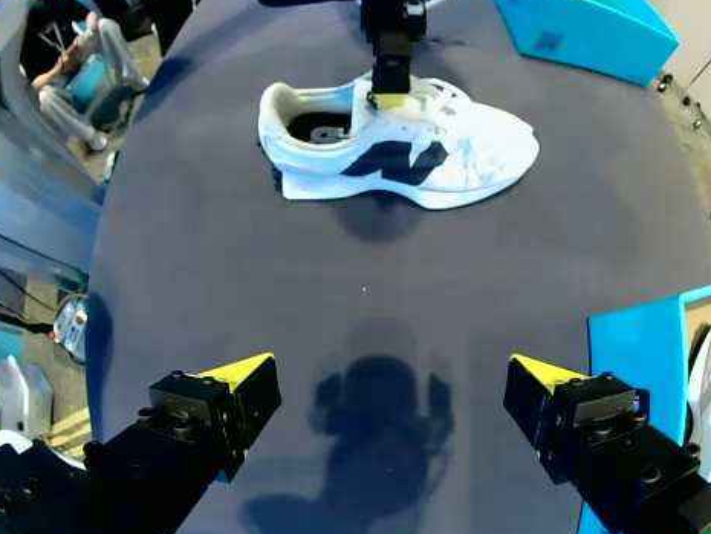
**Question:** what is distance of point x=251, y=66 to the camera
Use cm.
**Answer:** ~40.8 cm

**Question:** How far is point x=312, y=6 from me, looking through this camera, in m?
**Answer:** ~0.438 m

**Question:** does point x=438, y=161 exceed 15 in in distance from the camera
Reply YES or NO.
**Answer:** NO

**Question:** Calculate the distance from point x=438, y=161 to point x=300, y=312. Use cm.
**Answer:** ~19.8 cm

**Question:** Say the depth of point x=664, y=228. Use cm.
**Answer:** ~29.6 cm

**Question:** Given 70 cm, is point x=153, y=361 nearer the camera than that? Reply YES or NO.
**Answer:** YES

